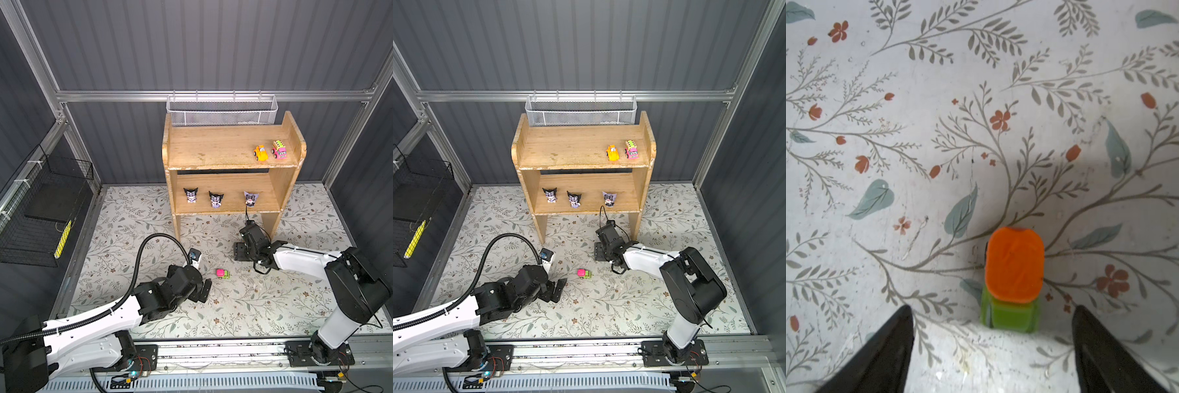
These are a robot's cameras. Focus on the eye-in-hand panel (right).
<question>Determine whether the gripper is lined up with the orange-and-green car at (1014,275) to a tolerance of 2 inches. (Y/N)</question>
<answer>Y</answer>
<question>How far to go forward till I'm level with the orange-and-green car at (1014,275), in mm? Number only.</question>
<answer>5</answer>
